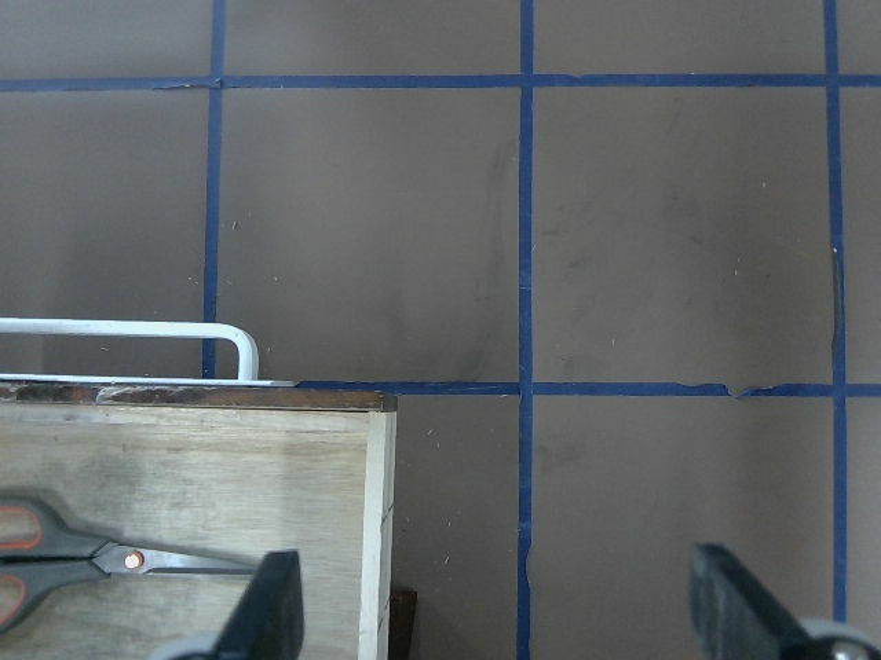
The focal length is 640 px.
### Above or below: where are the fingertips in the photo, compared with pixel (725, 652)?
above

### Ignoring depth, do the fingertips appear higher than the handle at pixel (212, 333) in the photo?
no

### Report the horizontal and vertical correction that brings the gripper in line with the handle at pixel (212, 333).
left: 0.137 meters / up: 0.038 meters

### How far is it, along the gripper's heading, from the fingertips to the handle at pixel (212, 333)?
0.185 meters

